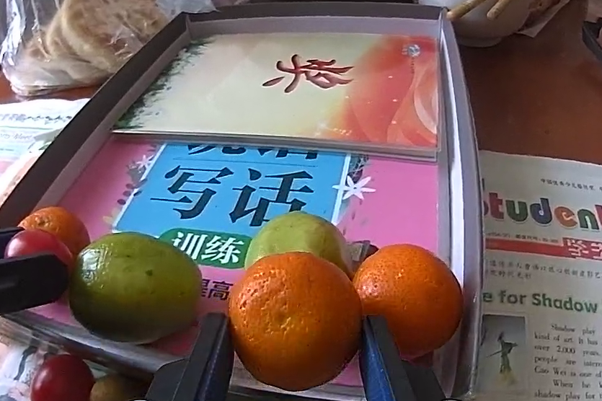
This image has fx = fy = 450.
Which has the larger distance to the camera, the orange at column 294, row 309 or the red tomato at column 62, row 384?
red tomato

Could you tell me the width of the orange at column 294, row 309, in centimeters?
3.4

